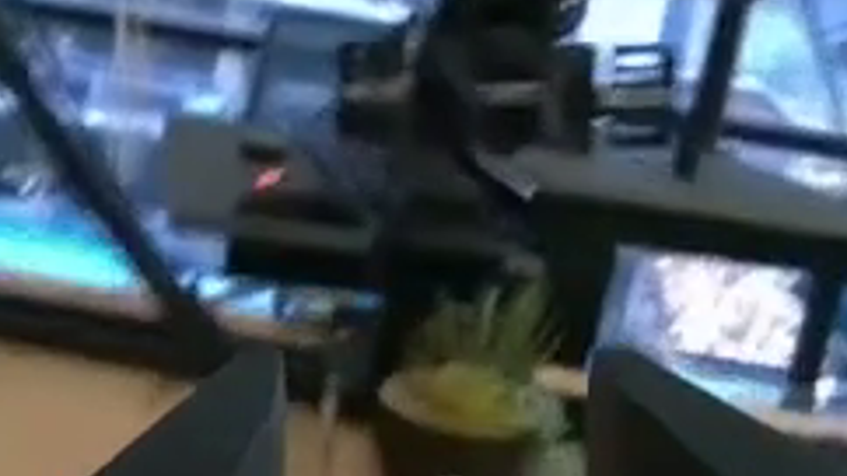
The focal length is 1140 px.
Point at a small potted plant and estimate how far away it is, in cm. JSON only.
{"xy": [467, 421], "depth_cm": 64.8}
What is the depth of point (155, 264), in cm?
81.4
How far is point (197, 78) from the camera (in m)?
3.365
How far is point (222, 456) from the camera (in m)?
0.081
